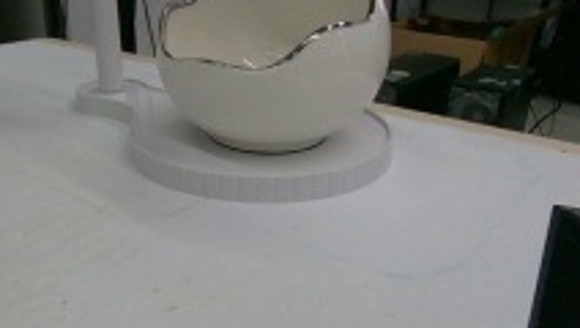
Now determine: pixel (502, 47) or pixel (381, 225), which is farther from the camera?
Of pixel (502, 47) and pixel (381, 225), the one sitting further away is pixel (502, 47).
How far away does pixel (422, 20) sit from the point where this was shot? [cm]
The camera is separated from pixel (422, 20) by 281.1 cm.
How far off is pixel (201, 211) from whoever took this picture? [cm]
Pixel (201, 211) is at a depth of 30.7 cm.
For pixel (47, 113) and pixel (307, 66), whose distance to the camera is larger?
Between pixel (47, 113) and pixel (307, 66), the greater distance from the camera belongs to pixel (47, 113).
